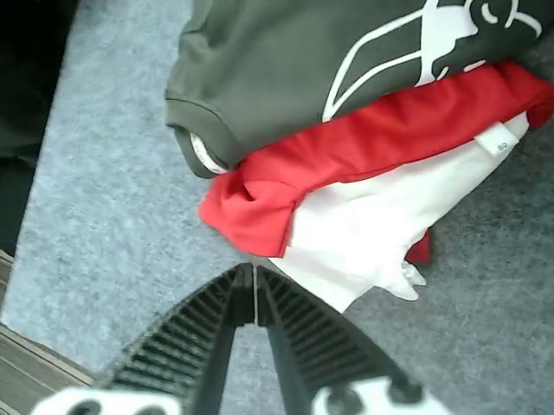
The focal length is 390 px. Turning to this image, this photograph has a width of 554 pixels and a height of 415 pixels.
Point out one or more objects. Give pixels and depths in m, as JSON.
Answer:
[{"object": "white shirt", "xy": [373, 233], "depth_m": 0.233}]

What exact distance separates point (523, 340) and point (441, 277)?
0.204ft

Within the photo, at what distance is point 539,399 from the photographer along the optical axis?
0.810 ft

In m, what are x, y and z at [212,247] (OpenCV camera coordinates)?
(-0.051, 0.032, 0.317)

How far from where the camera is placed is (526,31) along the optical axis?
0.202 m

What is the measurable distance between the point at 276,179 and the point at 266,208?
1.9cm

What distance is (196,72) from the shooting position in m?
0.260

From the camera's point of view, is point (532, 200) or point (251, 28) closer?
point (251, 28)

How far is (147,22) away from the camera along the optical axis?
1.078ft

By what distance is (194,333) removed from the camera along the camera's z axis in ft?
0.316

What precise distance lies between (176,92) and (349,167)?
129 millimetres

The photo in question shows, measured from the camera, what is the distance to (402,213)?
22.9 centimetres

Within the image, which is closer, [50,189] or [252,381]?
[252,381]

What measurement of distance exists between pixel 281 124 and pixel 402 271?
11.1 centimetres

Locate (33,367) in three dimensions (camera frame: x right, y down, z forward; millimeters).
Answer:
(-749, 495, 1210)

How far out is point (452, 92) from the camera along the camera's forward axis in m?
0.210

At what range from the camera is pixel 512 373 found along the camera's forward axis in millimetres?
252

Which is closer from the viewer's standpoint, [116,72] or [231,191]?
[231,191]
